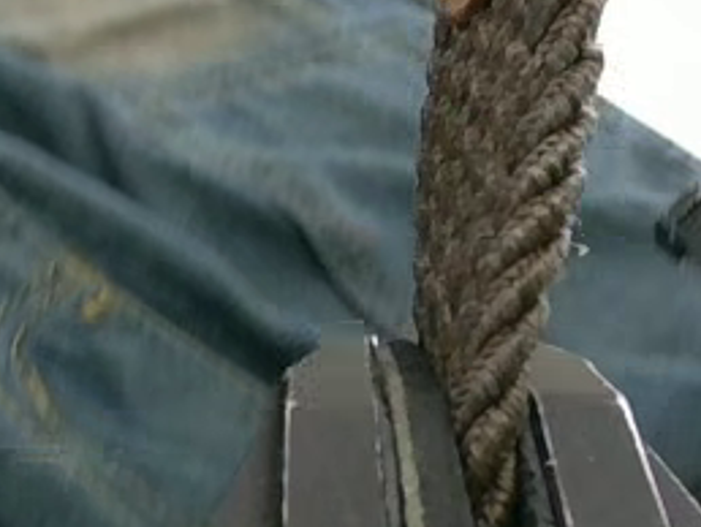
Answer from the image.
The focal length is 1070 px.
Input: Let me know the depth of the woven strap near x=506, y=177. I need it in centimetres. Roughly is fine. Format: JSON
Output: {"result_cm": 8}
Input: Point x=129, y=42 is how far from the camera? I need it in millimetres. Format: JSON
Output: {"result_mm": 359}
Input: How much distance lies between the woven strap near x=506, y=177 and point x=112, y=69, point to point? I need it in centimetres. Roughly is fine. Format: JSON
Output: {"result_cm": 28}
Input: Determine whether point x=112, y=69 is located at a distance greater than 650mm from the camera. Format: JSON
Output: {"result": false}
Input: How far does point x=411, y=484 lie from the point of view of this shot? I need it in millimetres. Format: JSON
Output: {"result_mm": 69}
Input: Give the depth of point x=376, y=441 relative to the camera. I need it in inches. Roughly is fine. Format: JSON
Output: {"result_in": 3}
